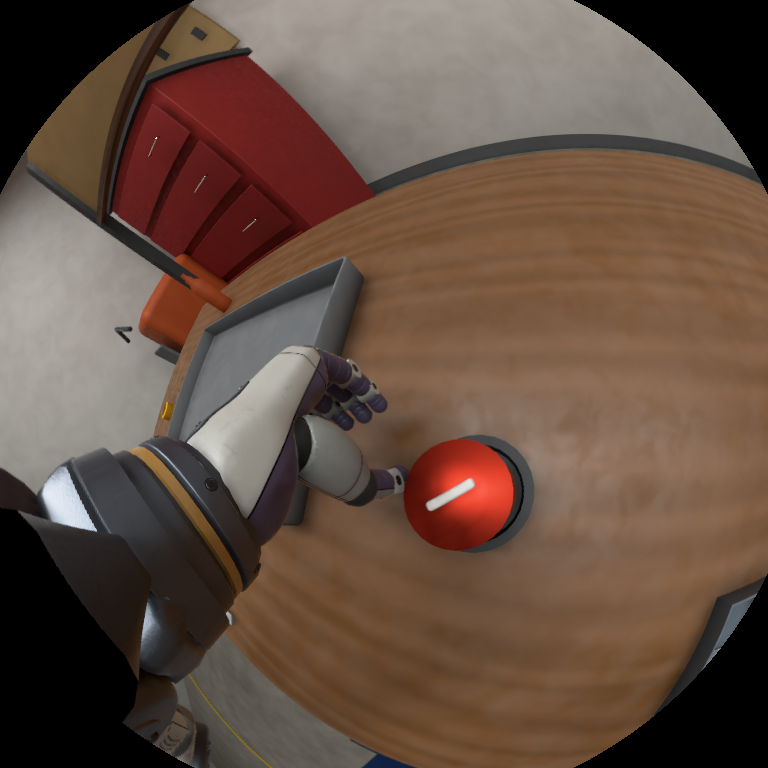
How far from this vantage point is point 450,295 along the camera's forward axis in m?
0.275

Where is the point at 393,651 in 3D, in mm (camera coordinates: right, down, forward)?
(9, 252, 149)

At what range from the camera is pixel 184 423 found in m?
0.591

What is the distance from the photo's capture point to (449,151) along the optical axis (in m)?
1.958

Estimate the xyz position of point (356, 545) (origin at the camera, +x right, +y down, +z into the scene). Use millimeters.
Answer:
(-27, 158, 217)

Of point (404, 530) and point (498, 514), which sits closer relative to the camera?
point (498, 514)

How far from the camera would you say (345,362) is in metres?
0.171

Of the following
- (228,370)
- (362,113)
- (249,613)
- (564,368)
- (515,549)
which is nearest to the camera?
(515,549)

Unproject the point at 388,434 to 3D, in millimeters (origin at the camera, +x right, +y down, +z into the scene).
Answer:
(4, 49, 249)

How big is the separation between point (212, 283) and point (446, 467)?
3015mm

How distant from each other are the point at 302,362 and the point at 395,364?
0.552 ft

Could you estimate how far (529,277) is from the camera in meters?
0.230

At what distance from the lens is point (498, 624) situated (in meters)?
0.126

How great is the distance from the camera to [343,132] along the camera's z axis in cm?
188.6

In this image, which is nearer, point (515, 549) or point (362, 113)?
point (515, 549)

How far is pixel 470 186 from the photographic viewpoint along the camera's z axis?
1.133 ft

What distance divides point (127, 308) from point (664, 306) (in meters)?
4.109

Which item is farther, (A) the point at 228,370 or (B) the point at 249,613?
(A) the point at 228,370

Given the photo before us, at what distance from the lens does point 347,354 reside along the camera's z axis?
32.4 cm

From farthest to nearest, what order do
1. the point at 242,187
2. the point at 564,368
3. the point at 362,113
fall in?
the point at 362,113 → the point at 242,187 → the point at 564,368

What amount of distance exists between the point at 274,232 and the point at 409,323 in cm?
198.9

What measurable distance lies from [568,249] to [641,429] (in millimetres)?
208

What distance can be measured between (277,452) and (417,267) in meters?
0.315
